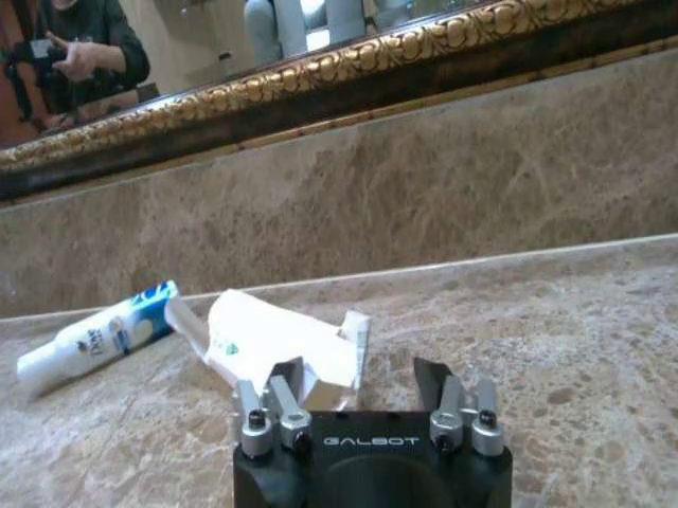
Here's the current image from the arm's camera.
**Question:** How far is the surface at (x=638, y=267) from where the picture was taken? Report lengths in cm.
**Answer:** 27.7

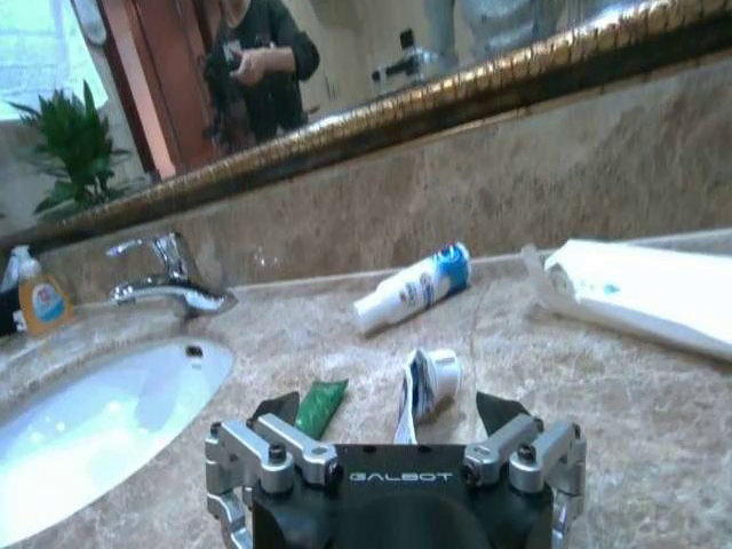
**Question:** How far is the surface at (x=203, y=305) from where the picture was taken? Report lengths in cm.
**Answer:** 62.8

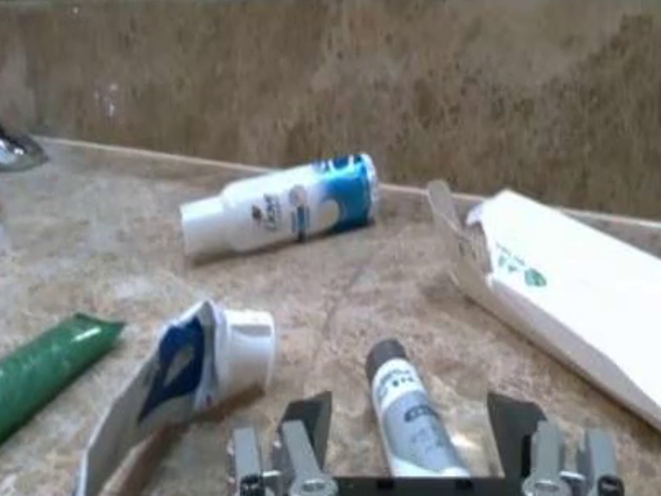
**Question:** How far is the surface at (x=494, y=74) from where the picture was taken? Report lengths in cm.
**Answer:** 38.8

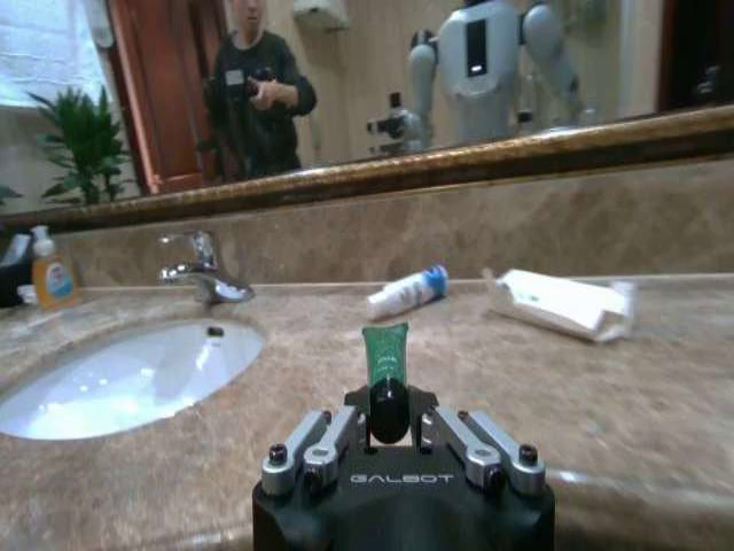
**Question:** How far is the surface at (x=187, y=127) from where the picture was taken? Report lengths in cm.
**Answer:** 231.8

